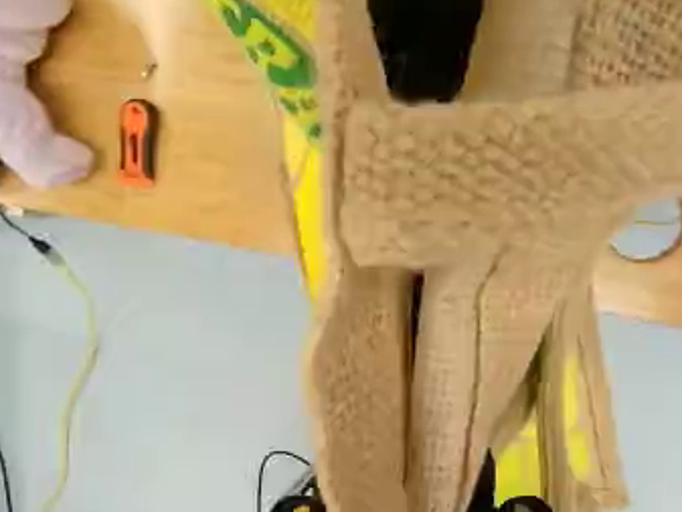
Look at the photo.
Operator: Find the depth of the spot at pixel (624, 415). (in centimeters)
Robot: 108.4 centimeters.
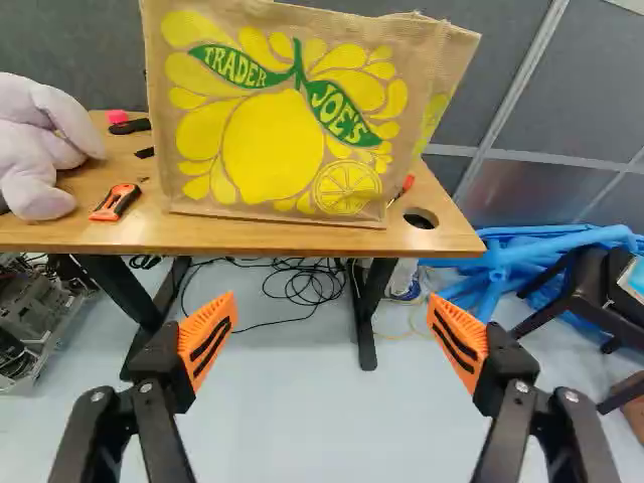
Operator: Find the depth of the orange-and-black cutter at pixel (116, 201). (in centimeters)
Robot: 43.3 centimeters.
